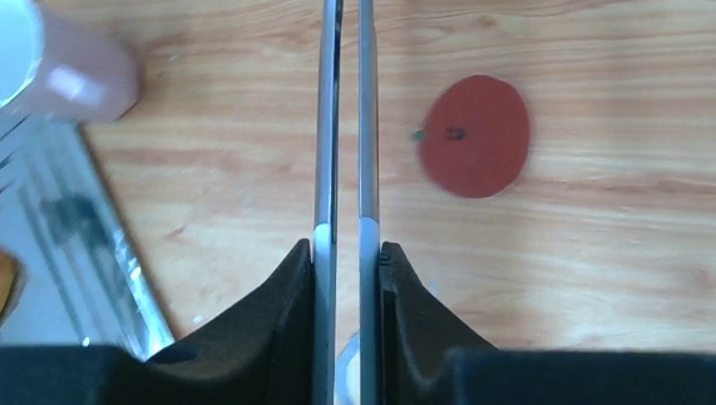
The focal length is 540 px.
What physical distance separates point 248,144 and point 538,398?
1.349ft

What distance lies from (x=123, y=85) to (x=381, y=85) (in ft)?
0.684

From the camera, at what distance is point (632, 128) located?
1.109 ft

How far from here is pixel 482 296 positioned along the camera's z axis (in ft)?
1.195

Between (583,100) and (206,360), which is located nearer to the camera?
(206,360)

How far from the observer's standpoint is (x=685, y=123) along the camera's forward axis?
32.8 centimetres

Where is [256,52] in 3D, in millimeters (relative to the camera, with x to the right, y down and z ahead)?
(-81, -120, 430)

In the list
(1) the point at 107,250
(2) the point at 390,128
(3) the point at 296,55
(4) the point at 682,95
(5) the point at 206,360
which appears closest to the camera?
(5) the point at 206,360

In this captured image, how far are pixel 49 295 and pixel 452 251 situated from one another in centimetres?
36.0

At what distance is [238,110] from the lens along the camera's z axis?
0.432 metres

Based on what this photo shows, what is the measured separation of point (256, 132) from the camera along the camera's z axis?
16.78 inches

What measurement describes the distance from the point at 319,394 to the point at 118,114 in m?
0.409

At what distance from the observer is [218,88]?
1.442 feet

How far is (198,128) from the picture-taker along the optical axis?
1.456 ft

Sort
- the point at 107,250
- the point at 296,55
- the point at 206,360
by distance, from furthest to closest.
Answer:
the point at 107,250
the point at 296,55
the point at 206,360

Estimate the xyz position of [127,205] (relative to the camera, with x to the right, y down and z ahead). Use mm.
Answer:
(-196, 2, 463)

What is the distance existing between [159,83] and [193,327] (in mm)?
206

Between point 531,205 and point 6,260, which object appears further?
point 6,260

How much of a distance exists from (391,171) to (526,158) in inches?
3.69

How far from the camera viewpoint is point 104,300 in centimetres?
46.6

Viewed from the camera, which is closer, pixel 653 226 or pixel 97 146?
pixel 653 226

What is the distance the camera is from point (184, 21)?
45.4 cm

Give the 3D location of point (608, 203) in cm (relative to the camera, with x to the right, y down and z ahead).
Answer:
(16.1, 0.1, 34.1)
